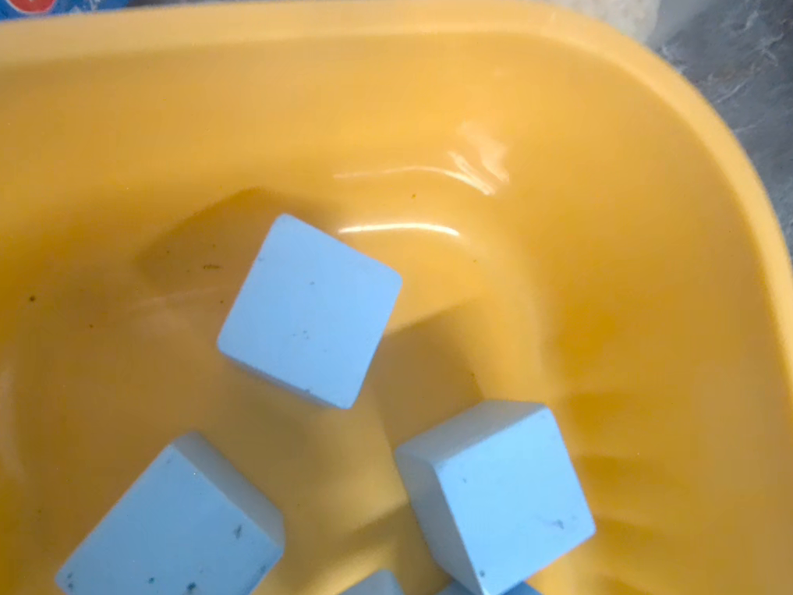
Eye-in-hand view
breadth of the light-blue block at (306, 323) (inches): 1.1
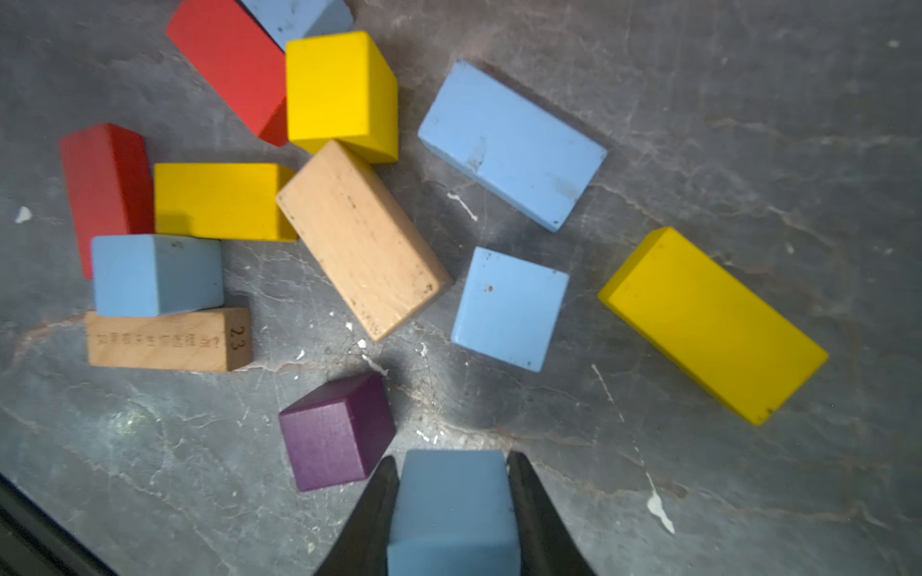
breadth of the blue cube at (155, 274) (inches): 1.1
